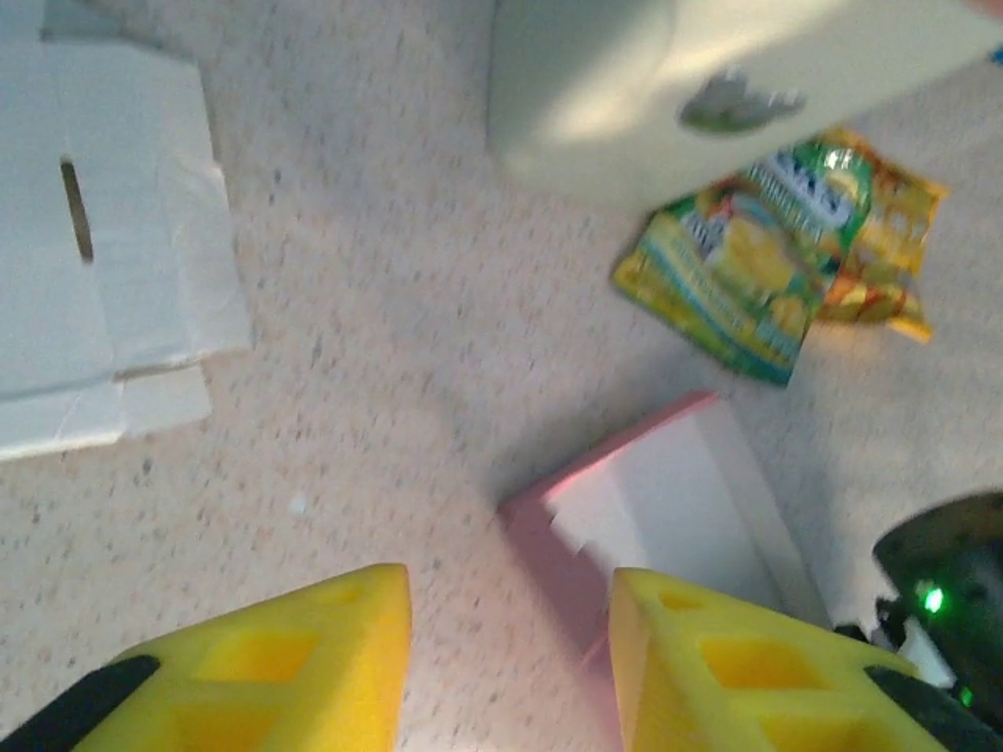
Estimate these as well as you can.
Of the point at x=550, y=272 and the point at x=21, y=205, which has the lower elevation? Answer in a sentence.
Of the point at x=550, y=272 and the point at x=21, y=205, the point at x=550, y=272 is lower.

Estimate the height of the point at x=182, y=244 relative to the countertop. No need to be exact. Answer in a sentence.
The point at x=182, y=244 is 17 mm above the countertop.

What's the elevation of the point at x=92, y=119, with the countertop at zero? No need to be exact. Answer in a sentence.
The point at x=92, y=119 is 24 mm above the countertop.

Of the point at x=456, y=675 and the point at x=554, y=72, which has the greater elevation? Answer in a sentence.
Of the point at x=456, y=675 and the point at x=554, y=72, the point at x=554, y=72 is higher.

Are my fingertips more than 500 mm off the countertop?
No

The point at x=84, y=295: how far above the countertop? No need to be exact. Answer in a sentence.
Relative to the countertop, the height of the point at x=84, y=295 is 18 mm.

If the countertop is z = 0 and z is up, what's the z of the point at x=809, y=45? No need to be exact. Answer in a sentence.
The point at x=809, y=45 is 162 mm above the countertop.

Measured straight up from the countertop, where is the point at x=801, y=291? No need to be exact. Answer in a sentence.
The point at x=801, y=291 is 38 mm above the countertop.

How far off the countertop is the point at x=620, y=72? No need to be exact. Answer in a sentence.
The point at x=620, y=72 is 111 mm above the countertop.

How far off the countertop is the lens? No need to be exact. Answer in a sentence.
The lens's height over the countertop is 292 mm.

